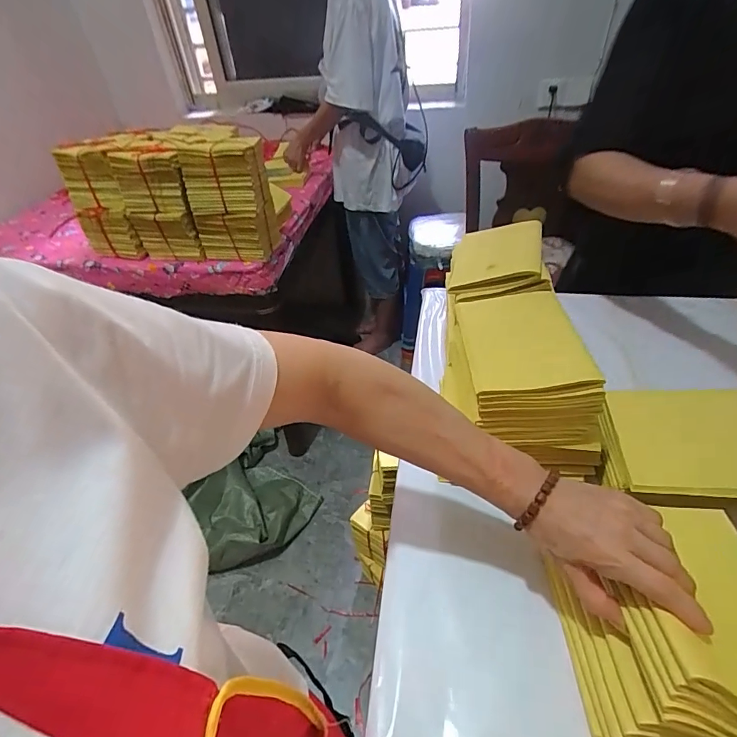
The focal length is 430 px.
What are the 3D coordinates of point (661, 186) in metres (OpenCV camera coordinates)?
(0.376, -0.233, 0.557)

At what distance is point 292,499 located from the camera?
57.69 inches

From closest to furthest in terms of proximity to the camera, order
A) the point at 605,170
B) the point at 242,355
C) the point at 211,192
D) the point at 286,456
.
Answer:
1. the point at 242,355
2. the point at 605,170
3. the point at 211,192
4. the point at 286,456

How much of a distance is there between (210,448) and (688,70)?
3.656ft

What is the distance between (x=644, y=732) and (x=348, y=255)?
1.717 meters

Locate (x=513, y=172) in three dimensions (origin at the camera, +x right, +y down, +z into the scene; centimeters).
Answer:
(45.5, -61.6, 136.5)

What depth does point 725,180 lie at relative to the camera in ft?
1.568

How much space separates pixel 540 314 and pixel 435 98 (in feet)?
5.432

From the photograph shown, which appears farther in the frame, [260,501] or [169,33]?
[169,33]

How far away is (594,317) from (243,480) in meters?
1.201

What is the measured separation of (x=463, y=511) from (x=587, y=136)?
1071 mm

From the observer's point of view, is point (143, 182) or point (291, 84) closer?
point (143, 182)

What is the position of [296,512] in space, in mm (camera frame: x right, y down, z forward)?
(-240, 479, 1442)

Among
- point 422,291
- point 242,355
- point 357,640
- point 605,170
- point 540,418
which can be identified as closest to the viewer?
point 242,355

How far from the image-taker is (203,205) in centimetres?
103.2

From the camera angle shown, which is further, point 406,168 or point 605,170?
point 406,168

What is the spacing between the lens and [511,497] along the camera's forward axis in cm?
34.8

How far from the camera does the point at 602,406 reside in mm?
421

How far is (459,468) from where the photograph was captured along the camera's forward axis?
0.350m

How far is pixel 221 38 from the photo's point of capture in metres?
1.777

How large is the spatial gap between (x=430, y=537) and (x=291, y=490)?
3.660 feet

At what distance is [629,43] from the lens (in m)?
0.787

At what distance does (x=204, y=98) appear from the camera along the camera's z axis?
1913 mm
